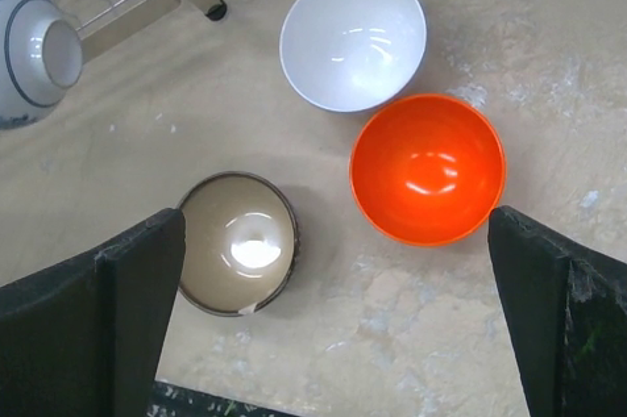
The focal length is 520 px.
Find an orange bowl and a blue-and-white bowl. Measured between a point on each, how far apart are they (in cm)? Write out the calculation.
Orange bowl: pixel (428, 162), depth ≈ 41.4 cm
Blue-and-white bowl: pixel (19, 67), depth ≈ 32.2 cm
Gap across the image ≈ 27.9 cm
Depth gap = 41.4 - 32.2 = 9.2 cm
Straight-line distance = √(gap across the image² + depth gap²) = √(27.9² + 9.2²) = 29.4 cm
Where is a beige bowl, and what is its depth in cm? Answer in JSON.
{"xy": [241, 238], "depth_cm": 45.6}
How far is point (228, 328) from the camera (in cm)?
45.2
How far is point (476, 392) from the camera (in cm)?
39.3
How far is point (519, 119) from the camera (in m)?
0.421
